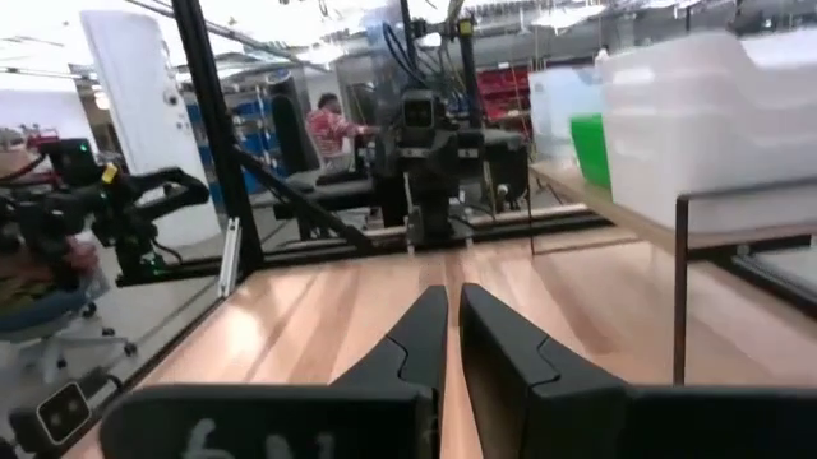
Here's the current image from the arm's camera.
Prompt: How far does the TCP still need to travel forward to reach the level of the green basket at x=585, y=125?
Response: 361 millimetres ahead.

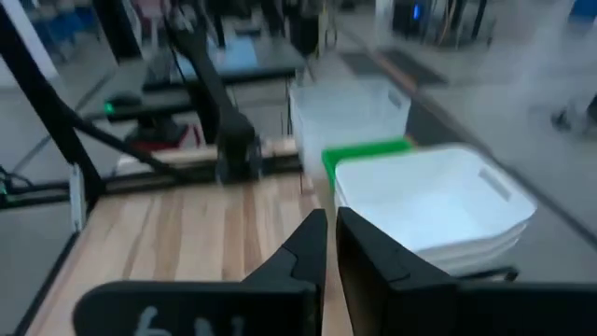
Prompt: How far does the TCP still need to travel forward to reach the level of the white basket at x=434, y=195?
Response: 269 millimetres ahead.

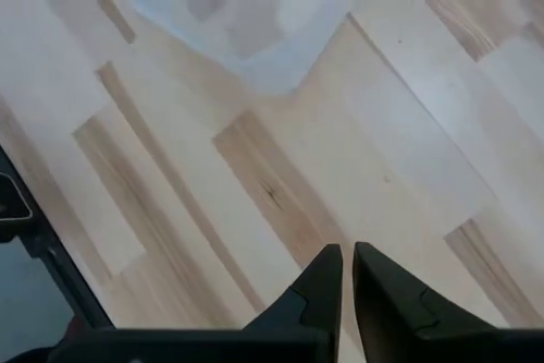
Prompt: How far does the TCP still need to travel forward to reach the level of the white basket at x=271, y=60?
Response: 177 millimetres ahead.

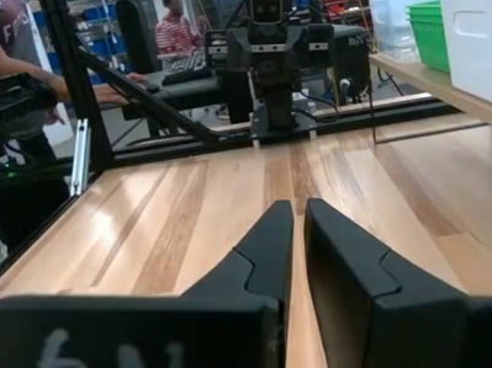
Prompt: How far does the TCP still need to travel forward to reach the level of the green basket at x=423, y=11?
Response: 364 millimetres ahead.

